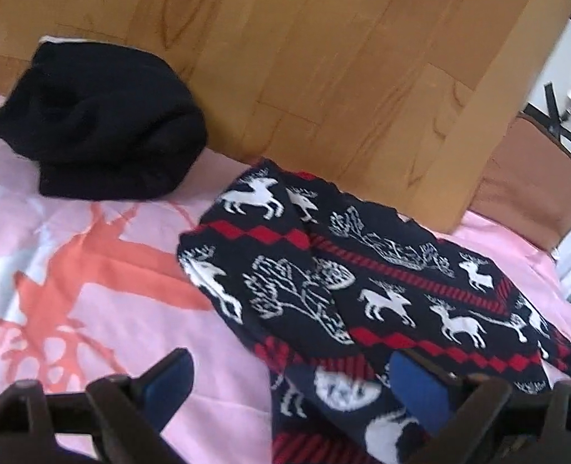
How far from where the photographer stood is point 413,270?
0.450 metres

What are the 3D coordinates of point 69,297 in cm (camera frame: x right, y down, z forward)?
(-13.9, 4.0, 23.6)

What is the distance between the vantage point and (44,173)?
0.285m

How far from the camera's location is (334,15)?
43.5cm

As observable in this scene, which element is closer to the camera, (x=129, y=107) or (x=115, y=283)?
(x=115, y=283)

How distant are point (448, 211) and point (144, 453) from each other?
2.034ft

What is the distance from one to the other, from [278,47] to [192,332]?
34.6 centimetres

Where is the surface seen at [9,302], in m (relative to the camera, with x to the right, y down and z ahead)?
(-0.169, 0.040, 0.209)

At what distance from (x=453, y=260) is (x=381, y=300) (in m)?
0.197

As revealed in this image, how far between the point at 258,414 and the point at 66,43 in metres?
0.383

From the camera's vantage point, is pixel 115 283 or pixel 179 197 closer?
pixel 115 283

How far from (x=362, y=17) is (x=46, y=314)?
17.51 inches

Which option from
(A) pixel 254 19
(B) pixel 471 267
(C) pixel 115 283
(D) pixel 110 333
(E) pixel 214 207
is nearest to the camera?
(D) pixel 110 333

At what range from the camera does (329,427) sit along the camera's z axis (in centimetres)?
22.4

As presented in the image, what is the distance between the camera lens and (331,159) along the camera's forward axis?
552 mm

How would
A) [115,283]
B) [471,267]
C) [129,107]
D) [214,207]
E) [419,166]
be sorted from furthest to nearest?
[419,166] → [471,267] → [214,207] → [129,107] → [115,283]

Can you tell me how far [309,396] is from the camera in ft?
0.751

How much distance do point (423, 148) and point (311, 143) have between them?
0.544 ft

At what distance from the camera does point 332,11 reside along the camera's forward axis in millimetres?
432

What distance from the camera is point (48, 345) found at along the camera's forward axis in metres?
0.203

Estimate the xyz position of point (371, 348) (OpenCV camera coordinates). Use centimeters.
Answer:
(6.7, 9.0, 30.9)

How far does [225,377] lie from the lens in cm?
24.5

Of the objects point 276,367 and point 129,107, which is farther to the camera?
point 129,107
